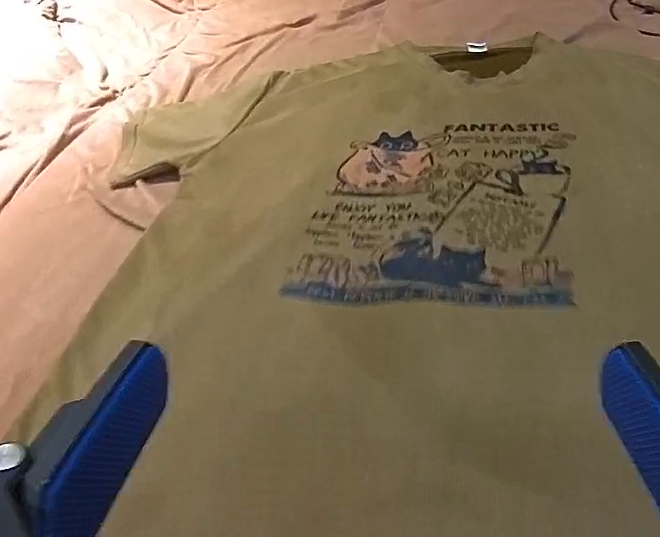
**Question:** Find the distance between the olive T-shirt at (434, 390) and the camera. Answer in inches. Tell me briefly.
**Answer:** Roughly 11.6 inches from the viewpoint.

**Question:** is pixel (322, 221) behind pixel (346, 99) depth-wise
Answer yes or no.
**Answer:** No

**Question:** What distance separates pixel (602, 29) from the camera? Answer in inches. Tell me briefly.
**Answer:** Roughly 23.3 inches from the viewpoint.

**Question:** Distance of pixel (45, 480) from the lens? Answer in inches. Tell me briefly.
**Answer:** Roughly 3.0 inches from the viewpoint.

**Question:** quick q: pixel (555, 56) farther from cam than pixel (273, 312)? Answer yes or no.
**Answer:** Yes

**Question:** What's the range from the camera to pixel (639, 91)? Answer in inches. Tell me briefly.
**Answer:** The camera is 18.3 inches from pixel (639, 91).

